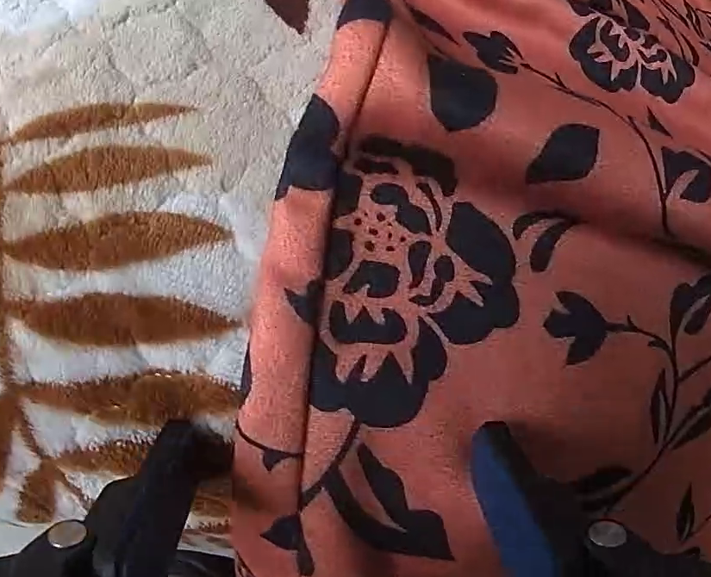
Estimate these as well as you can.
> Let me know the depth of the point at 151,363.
0.11 metres
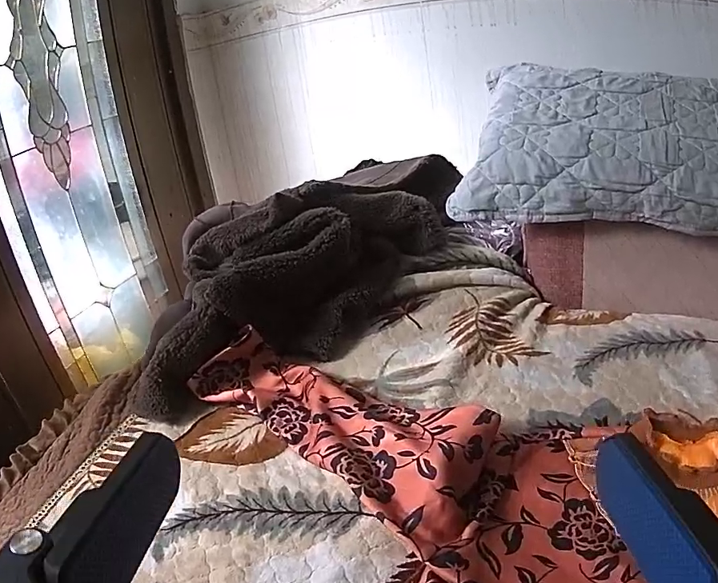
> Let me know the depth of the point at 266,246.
0.71 metres
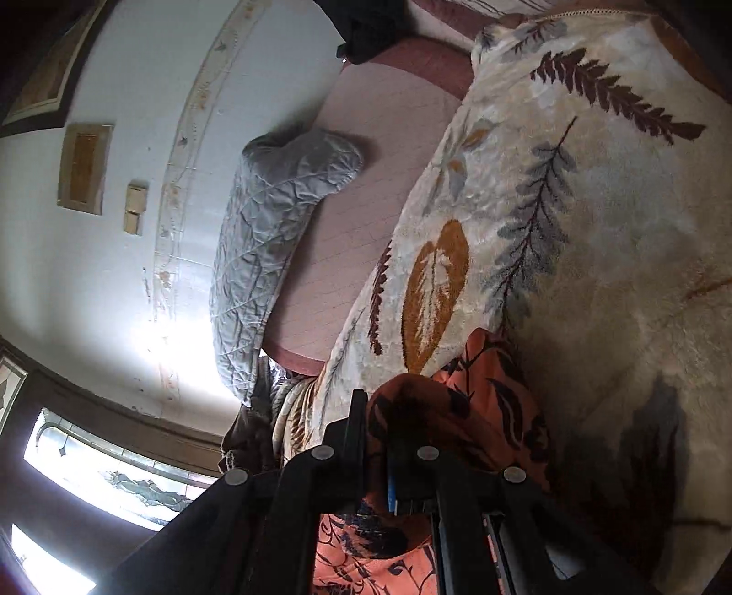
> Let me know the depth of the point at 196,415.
1.24 metres
